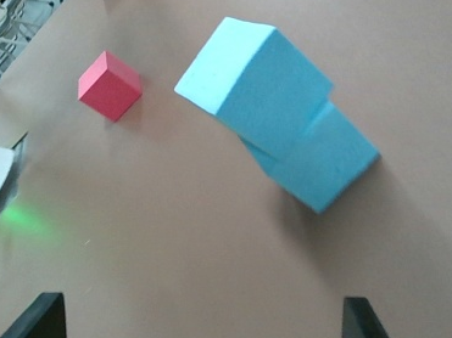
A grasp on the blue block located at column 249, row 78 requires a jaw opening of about 3 inches.
